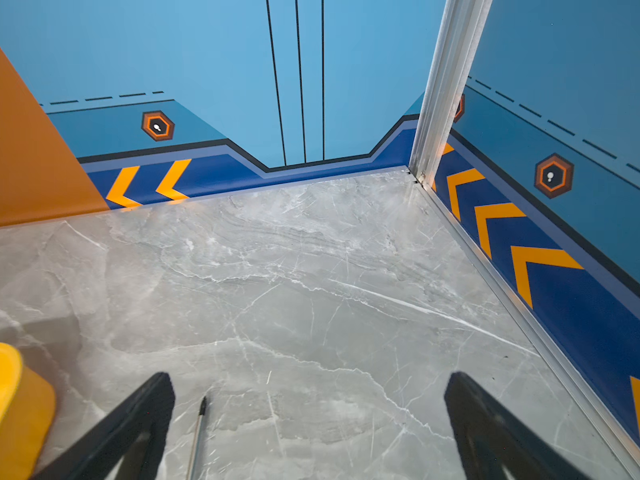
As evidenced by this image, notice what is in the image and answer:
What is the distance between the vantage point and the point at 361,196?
1.493ft

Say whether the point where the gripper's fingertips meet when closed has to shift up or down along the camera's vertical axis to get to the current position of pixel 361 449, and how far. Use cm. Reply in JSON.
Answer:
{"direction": "down", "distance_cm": 11.9}

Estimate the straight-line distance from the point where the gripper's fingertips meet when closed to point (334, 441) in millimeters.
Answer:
184

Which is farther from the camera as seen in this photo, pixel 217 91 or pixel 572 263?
pixel 217 91

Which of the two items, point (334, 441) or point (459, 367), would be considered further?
point (459, 367)

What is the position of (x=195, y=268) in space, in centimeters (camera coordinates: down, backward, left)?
(3.6, -36.4, 17.0)

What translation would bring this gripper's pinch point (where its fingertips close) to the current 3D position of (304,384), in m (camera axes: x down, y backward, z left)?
(0.085, -0.173, 0.013)

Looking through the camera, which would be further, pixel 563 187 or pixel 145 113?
pixel 145 113

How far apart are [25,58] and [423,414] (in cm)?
59.5

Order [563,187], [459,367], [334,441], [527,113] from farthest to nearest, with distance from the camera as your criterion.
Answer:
1. [527,113]
2. [563,187]
3. [459,367]
4. [334,441]

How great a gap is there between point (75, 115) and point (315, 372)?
46.5 centimetres

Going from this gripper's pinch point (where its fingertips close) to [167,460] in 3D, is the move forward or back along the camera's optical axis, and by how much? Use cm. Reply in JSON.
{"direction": "forward", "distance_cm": 13.5}

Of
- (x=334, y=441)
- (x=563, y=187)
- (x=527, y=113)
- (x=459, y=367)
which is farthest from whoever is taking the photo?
(x=527, y=113)

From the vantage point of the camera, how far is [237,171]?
48.4 cm

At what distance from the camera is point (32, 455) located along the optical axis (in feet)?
0.731

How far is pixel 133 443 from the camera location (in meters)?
0.073

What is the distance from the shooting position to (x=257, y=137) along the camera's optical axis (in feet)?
1.489

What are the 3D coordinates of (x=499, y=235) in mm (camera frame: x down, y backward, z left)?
(-7, -400, -263)

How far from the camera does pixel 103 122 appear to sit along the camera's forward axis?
38.9cm

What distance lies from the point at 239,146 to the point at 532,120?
41.3 cm

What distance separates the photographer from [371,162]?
1.738ft

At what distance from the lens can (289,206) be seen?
442 mm

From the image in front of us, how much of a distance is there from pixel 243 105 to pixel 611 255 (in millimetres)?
482

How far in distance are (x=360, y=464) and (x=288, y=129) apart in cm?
42.9

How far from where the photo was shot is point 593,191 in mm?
273

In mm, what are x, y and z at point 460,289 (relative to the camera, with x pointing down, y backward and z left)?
(56, -335, -172)

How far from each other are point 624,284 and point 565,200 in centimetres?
9.1
